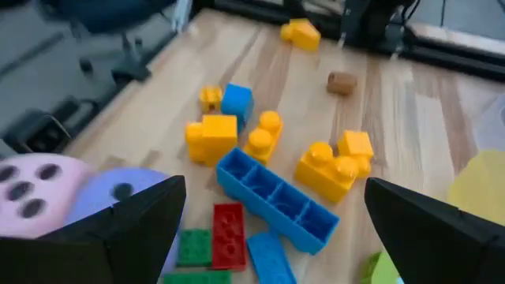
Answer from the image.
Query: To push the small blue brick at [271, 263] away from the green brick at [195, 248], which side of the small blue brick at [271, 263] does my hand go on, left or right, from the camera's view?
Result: Left.
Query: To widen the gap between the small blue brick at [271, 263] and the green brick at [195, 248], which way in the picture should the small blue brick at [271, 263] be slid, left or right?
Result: Right.
